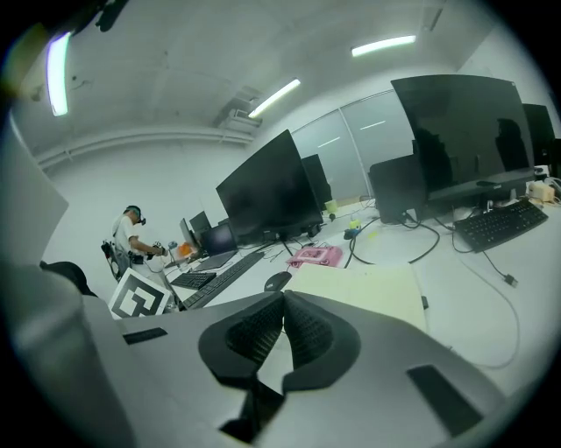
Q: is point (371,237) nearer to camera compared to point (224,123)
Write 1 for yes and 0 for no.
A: 1
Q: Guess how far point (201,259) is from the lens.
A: About 1.14 m
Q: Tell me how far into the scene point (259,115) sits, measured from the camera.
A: About 3.17 m
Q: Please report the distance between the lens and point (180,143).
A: About 2.32 m
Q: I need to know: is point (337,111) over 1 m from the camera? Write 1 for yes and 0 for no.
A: 1
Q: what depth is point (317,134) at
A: About 2.69 m
